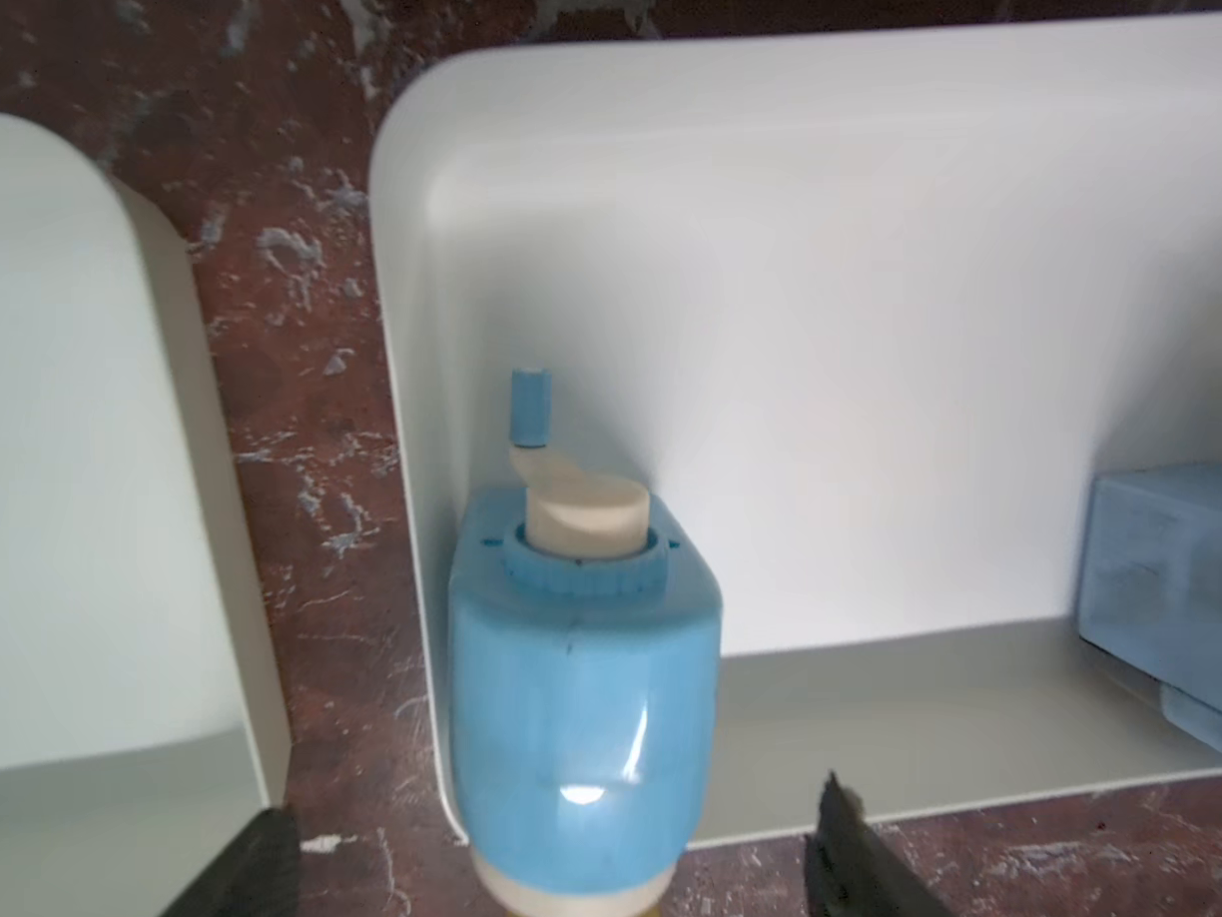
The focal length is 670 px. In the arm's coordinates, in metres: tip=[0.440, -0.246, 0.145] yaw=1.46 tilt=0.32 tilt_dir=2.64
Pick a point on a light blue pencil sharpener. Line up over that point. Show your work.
Light blue pencil sharpener: pixel (582, 627)
Going straight down, the gripper lands at: (533, 725)
Error right in the image ≈ 0.009 m
Error up in the image ≈ 0.017 m
Image right, in the arm's axes = (cos(yaw), sin(yaw)) = (cos(1.46), sin(1.46)) = (0.111, 0.994)
Image up, in the arm's axes = (-sin(yaw), cos(yaw)) = (-0.994, 0.111)
Move = error right × image right + error up × image up = 0.009 × (0.111, 0.994) + 0.017 × (-0.994, 0.111) = (-0.016, 0.011) m
New position = tip + move = (0.440, -0.246) + (-0.016, 0.011) = (0.424, -0.235) m
Length of the move = √((-0.016)² + 0.011²) = 0.019 m
Lined up before moving (within 0.02 m)? 0.019 < 0.02, so yes
